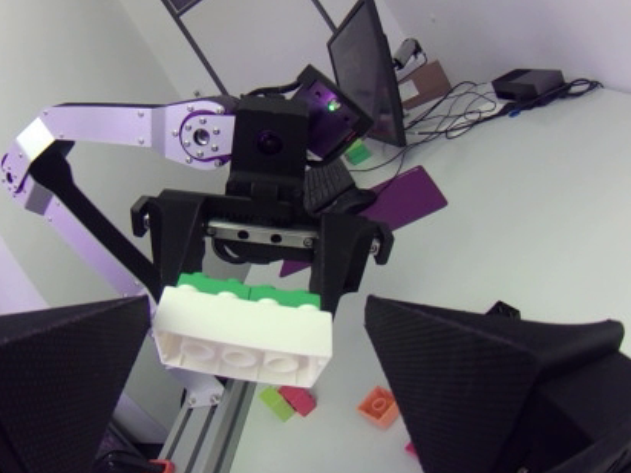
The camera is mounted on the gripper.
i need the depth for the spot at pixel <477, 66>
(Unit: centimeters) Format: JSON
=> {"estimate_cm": 134.9}
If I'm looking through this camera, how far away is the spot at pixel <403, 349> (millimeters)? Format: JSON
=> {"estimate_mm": 91}
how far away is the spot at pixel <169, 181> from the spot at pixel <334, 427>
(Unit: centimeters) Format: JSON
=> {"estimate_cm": 191.1}
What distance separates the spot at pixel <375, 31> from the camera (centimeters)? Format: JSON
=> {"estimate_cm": 69.0}
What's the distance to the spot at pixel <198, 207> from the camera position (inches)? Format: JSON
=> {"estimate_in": 7.0}
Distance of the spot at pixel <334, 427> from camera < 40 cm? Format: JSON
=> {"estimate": true}
